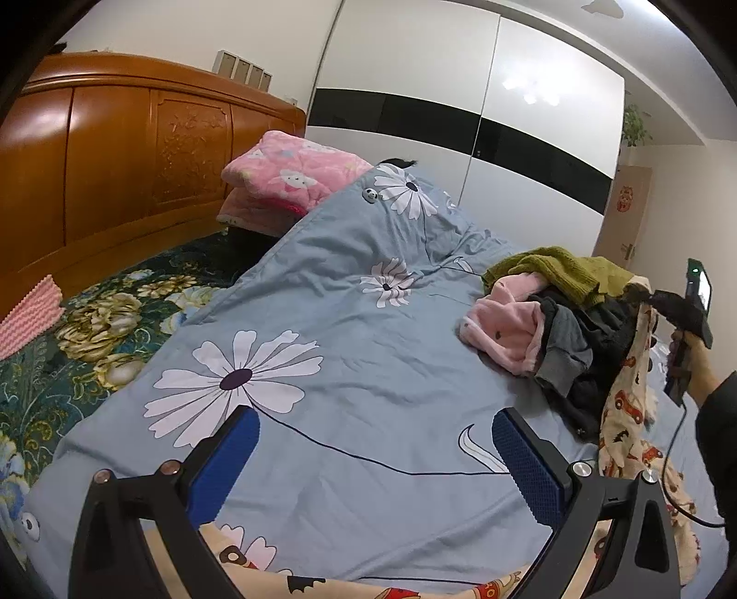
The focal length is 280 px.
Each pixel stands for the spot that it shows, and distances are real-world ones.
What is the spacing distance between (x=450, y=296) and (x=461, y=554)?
552mm

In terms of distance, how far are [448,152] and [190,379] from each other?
1.733 m

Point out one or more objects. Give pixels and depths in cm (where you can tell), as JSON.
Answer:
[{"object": "pink quilt", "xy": [286, 180], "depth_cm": 49.1}, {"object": "wooden headboard", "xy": [115, 161]}, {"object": "dark floral sheet", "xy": [92, 332]}, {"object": "blue flowered duvet", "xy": [346, 323], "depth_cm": 45.0}, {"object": "pink cloth", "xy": [28, 318]}]

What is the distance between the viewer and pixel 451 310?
0.581 m

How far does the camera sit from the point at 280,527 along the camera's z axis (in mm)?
184

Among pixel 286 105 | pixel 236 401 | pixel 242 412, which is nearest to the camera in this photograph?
pixel 242 412

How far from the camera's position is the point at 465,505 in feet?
0.775

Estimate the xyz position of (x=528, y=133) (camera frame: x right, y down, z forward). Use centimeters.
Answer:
(95.7, -118.9, 126.7)

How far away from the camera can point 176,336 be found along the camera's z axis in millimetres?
338

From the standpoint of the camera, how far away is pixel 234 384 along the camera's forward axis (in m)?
0.316

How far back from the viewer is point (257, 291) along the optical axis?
42.1cm

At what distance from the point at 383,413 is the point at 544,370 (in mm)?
235

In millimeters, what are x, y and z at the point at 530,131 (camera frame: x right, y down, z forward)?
(976, -1203, 1255)

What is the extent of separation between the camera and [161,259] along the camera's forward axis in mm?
606

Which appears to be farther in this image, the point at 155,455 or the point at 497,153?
the point at 497,153

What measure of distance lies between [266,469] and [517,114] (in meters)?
2.013

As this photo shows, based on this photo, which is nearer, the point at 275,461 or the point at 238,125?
the point at 275,461

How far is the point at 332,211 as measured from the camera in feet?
1.618
